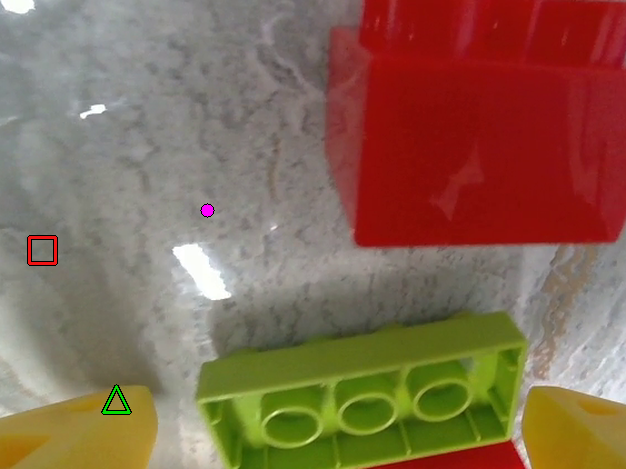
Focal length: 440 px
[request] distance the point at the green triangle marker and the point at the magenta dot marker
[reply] roughly 40 mm
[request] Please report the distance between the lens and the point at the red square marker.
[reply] roughly 78 mm
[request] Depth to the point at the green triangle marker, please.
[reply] roughly 83 mm
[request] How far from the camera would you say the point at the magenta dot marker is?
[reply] roughly 77 mm
